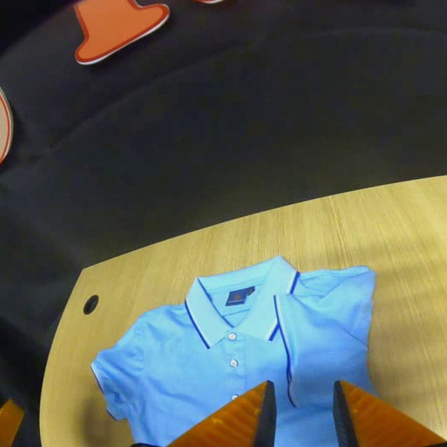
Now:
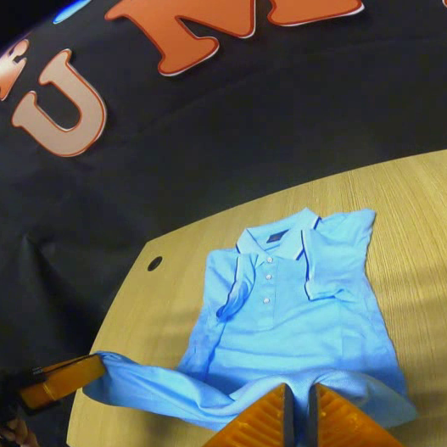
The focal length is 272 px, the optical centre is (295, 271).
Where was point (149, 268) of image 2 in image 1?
[86, 310]
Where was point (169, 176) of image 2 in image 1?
[96, 199]
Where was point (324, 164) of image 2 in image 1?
[301, 186]
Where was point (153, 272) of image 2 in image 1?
[90, 316]
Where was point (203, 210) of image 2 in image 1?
[143, 238]
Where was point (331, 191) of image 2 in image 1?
[310, 226]
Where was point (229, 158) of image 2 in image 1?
[172, 176]
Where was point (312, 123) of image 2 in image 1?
[294, 132]
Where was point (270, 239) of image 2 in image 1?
[230, 299]
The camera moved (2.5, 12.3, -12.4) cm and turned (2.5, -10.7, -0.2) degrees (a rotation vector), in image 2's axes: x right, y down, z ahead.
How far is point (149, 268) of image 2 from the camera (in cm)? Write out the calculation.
In image 1: (86, 310)
Lens distortion: too large to triangulate
Depth by eye ≈ 65.5 cm
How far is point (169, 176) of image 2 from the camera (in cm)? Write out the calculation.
In image 1: (96, 199)
Lens distortion: too large to triangulate
Depth by eye ≈ 54.0 cm
